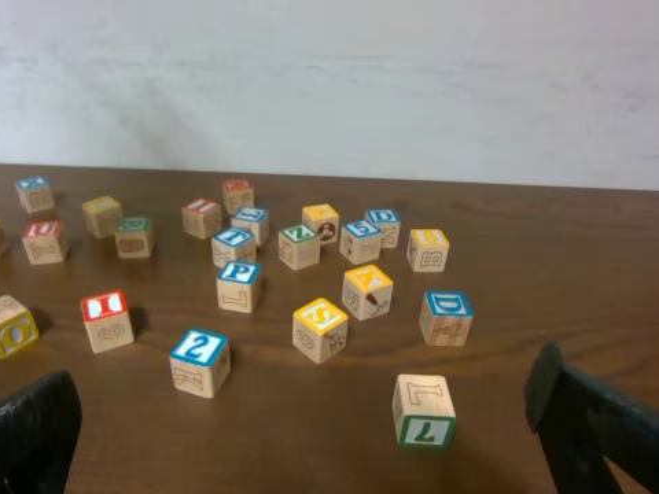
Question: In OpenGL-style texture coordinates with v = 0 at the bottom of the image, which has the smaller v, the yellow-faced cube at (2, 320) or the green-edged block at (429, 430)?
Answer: the green-edged block

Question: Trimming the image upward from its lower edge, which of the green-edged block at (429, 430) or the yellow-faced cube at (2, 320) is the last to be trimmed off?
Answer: the yellow-faced cube

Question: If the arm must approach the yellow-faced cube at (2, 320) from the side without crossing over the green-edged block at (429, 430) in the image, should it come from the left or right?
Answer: left

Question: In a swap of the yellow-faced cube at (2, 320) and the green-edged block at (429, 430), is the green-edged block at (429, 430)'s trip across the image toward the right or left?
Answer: left

